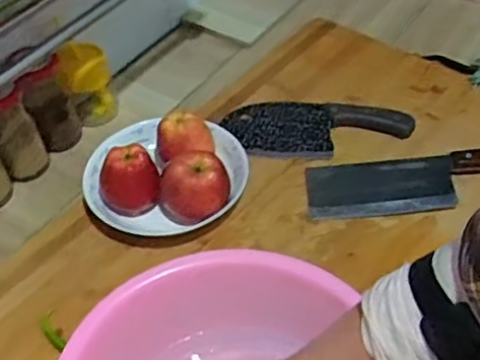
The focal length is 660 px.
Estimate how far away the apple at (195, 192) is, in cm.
72.7
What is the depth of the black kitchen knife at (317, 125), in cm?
82.5
